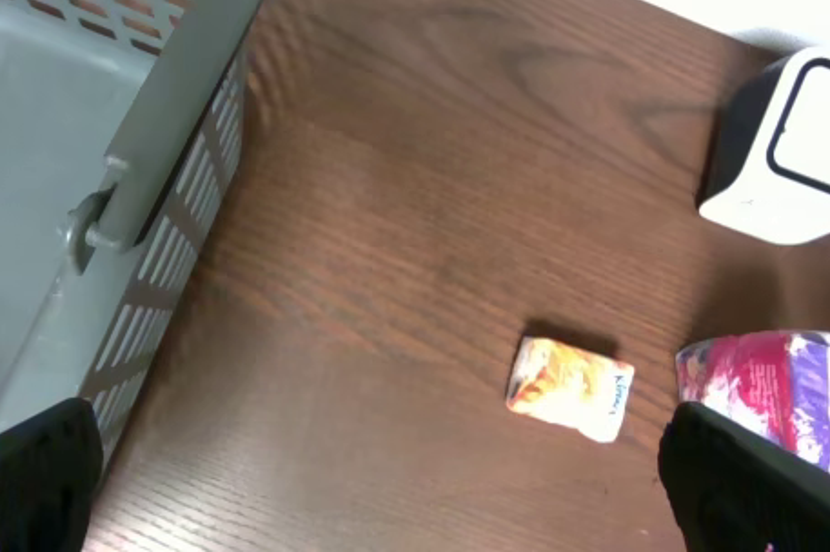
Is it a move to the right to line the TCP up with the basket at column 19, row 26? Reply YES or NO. NO
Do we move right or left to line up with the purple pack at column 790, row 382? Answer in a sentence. Relative to the end effector, the purple pack at column 790, row 382 falls on the right.
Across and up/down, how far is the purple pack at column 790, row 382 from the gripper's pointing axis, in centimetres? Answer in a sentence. In the gripper frame, pointing the fingers straight at the purple pack at column 790, row 382 calls for a shift of 25.0 cm right and 16.7 cm down.
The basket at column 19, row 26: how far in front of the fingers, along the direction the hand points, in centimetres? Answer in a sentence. Moving straight along its axis, the tool tip reaches the level of the basket at column 19, row 26 after 34.5 cm.
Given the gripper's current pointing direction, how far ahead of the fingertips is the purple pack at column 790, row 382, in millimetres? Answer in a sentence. The fingertips would draw level with the purple pack at column 790, row 382 after a forward move of 204 mm.
